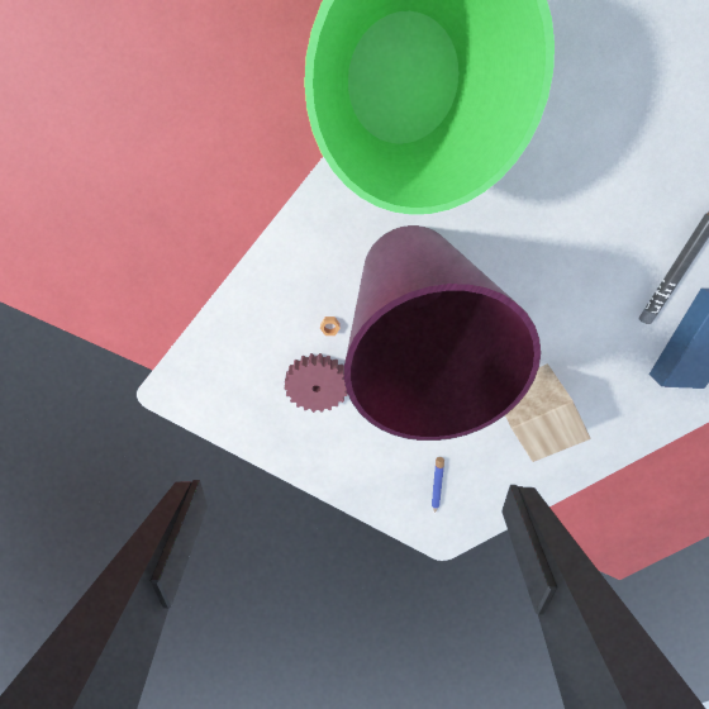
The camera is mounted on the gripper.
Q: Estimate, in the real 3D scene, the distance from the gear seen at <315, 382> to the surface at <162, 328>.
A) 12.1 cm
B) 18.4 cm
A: A
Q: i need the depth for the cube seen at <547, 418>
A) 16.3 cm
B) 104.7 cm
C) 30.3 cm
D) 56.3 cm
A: C
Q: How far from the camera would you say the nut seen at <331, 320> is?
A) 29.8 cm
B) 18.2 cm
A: A
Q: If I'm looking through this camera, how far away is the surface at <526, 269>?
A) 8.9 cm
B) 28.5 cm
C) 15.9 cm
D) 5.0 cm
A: B
